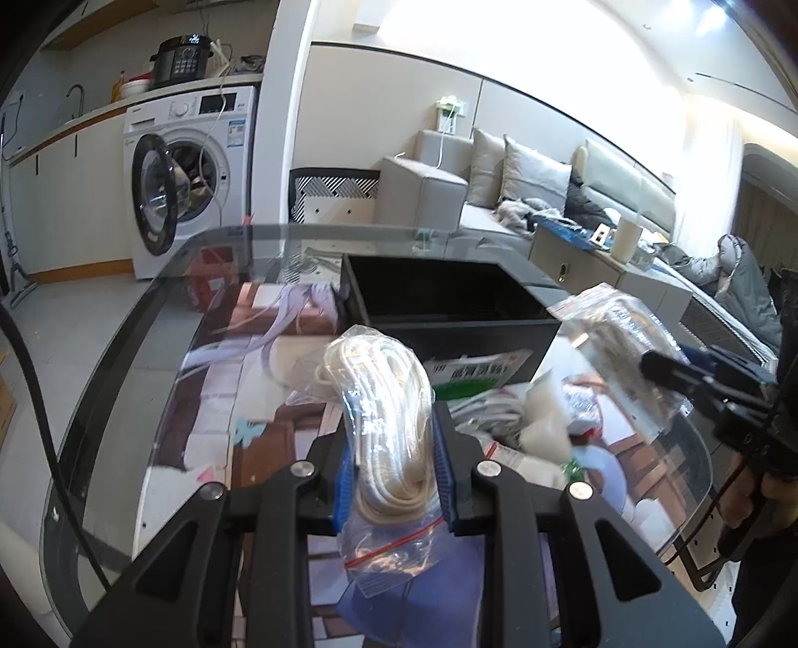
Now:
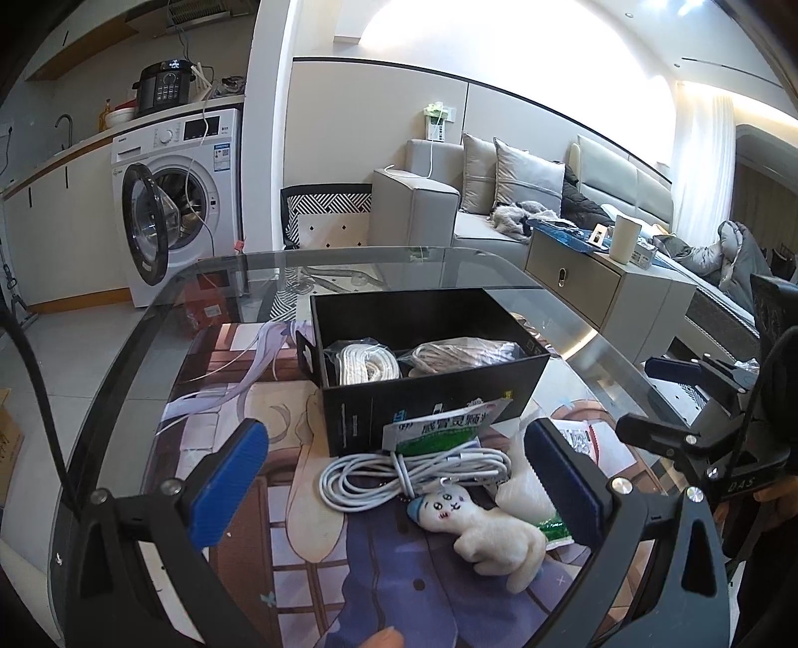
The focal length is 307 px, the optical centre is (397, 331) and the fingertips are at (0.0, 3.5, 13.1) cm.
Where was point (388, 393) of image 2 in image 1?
[420, 338]
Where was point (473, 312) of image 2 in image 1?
[489, 284]
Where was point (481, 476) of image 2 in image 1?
[503, 422]
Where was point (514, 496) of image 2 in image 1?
[537, 436]
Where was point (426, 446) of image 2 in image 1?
[454, 392]
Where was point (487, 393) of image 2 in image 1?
[507, 347]
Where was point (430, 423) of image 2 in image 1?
[459, 368]
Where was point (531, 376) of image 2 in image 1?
[543, 341]
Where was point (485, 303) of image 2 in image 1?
[500, 277]
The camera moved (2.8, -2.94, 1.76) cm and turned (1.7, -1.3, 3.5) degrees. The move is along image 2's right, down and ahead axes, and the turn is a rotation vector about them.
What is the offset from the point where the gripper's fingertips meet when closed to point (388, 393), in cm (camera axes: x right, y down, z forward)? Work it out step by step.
Match in image 1: (420, 338)
Lens distortion: small
With the camera's turn undone = (420, 338) rotated by (-1.7, 1.3, -3.5) degrees = (428, 346)
Shift in y = 346 - 393 = -47 px
Pixels from centre = 346 - 331 = 15 px
Depth = (focal length * move down - pixels from centre * move ahead) / shift = (307 * (-2.94) - 15 * 1.76) / (-47) = (-902.58 - 26.4) / (-47) = -928.98 / (-47) = 19.8 cm
Right of the camera = (x - centre x) * depth / focal length = (388 - 397) * 19.8 / 307 = -0.6 cm
Down from the camera = (y - centre y) * depth / focal length = (393 - 331) * 19.8 / 307 = 4.0 cm
From the fingertips = (right, down, depth) - fingertips = (-0.6, 4.0, 19.8) - (0.0, 3.5, 13.1) = (-0.6, 0.5, 6.7) cm
Between the fingers? no
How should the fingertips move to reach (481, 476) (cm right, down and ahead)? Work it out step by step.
Match in image 1: (503, 422)
Lens distortion: too large to triangulate
Depth by eye ~ 16.7 cm
Right of the camera ~ 5.1 cm
Down from the camera ~ 8.8 cm
From the fingertips = (right, down, depth) - fingertips = (5.1, 8.8, 16.7) - (0.0, 3.5, 13.1) = (5.1, 5.3, 3.6) cm
Between the fingers? no
